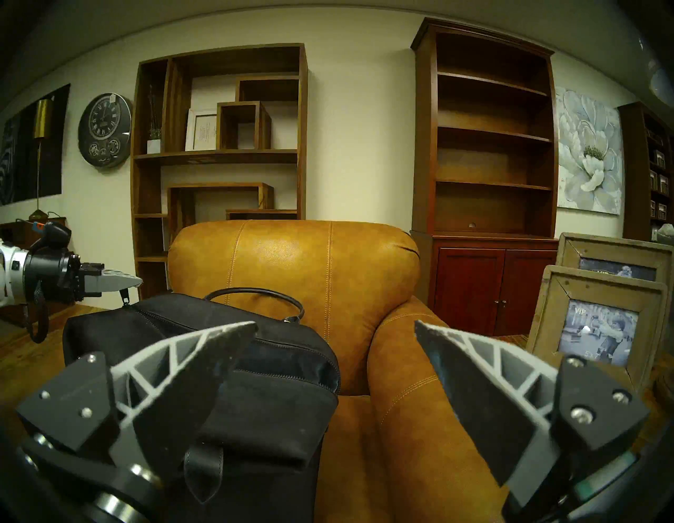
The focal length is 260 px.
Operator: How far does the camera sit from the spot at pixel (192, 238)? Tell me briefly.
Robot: The camera is 0.81 m from the spot at pixel (192, 238).
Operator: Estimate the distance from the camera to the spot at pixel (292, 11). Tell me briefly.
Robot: 1.57 m, roughly.
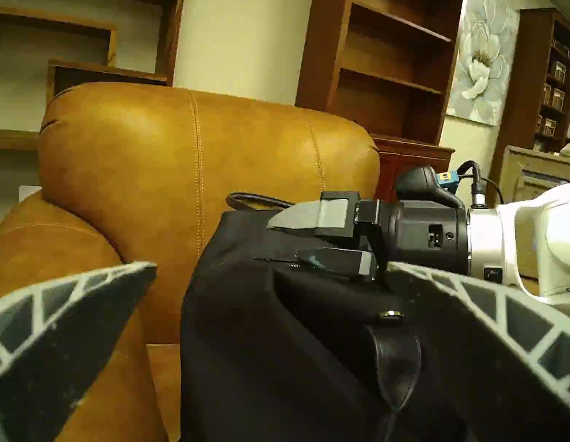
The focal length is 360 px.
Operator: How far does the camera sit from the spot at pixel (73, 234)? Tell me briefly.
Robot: The camera is 0.56 m from the spot at pixel (73, 234).
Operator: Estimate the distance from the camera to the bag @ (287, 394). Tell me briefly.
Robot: 0.26 m, roughly.
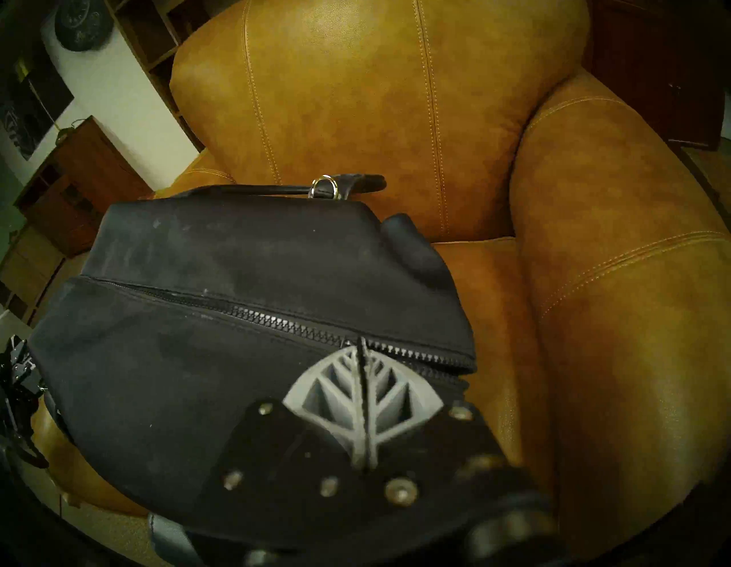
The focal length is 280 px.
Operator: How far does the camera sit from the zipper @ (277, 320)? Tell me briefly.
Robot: The camera is 0.15 m from the zipper @ (277, 320).
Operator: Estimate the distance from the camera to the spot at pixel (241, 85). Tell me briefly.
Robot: 0.44 m, roughly.
